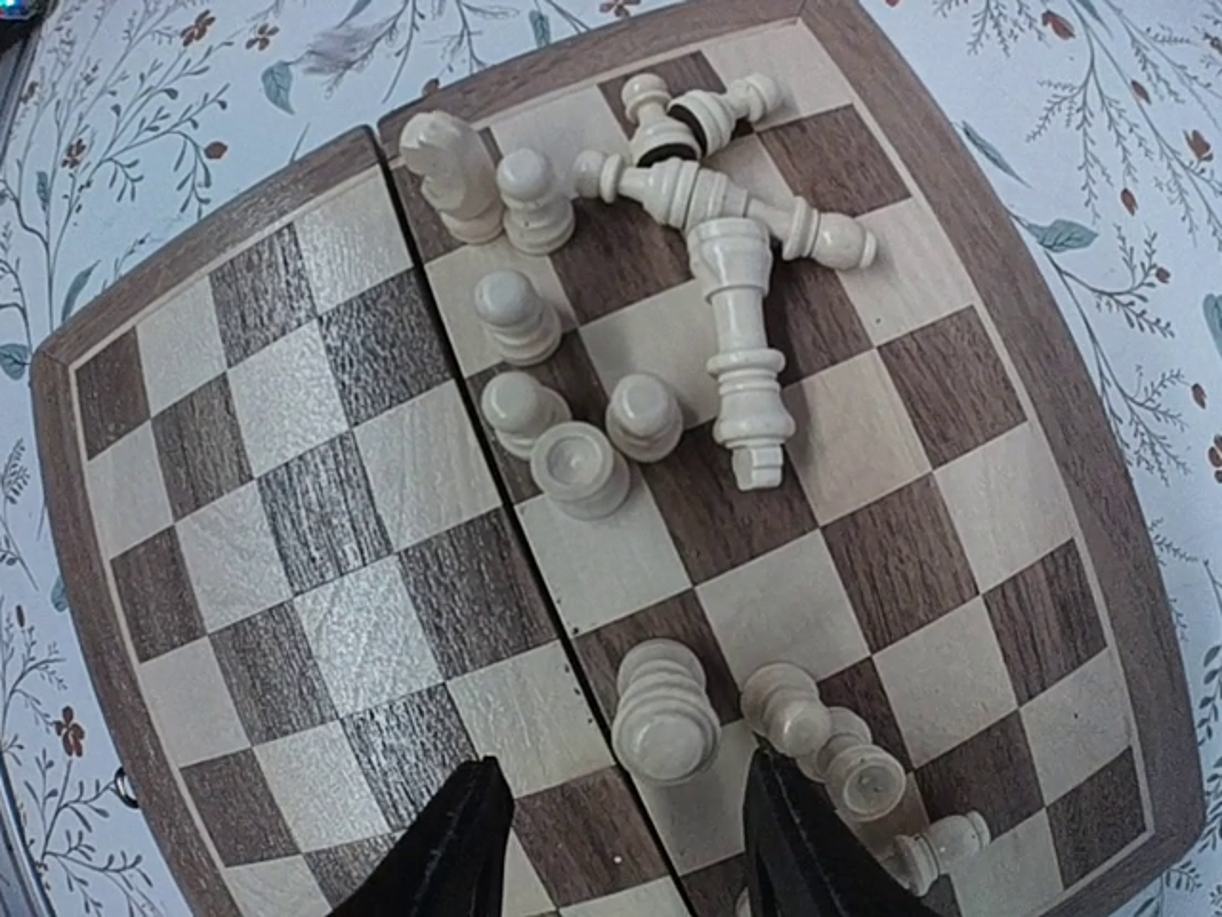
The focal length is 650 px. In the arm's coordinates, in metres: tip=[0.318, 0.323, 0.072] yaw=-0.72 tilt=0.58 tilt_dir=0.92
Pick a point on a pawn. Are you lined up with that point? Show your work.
Pawn: pixel (541, 220)
Spot straight below the gripper: (630, 725)
Gap right in the image: about -0.016 m
Gap up in the image: about 0.107 m
Image right, in the arm's axes = (cos(yaw), sin(yaw)) = (cos(-0.72), sin(-0.72)) = (0.752, -0.659)
Image up, in the arm's axes = (-sin(yaw), cos(yaw)) = (0.659, 0.752)
Move = gap right * image right + gap up * image up = -0.016 * (0.752, -0.659) + 0.107 * (0.659, 0.752) = (0.058, 0.091) m
New position = tip + move = (0.318, 0.323) + (0.058, 0.091) = (0.376, 0.414) m
Distance to move = sqrt(0.058^2 + 0.091^2) = 0.108 m
Lined up (within 0.02 m)? 0.108 >= 0.02, so no
